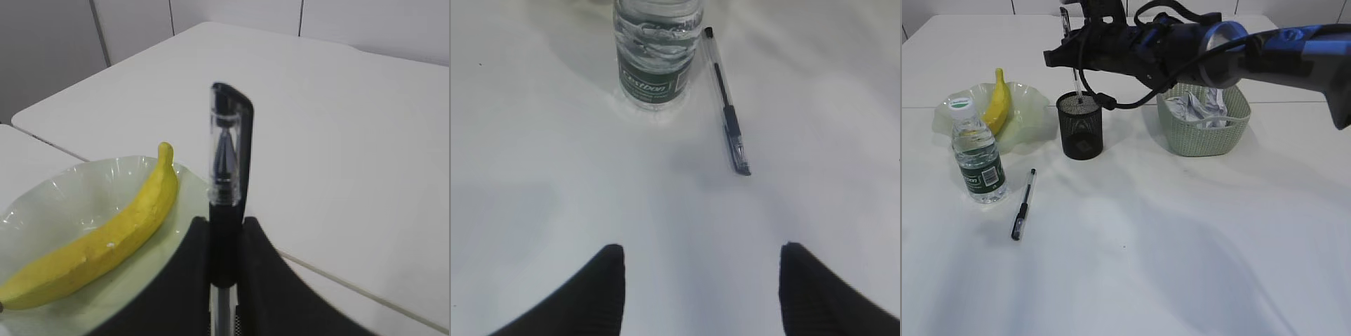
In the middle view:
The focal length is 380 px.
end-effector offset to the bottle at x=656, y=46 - 3 centimetres left, 6 centimetres up and 16 centimetres forward
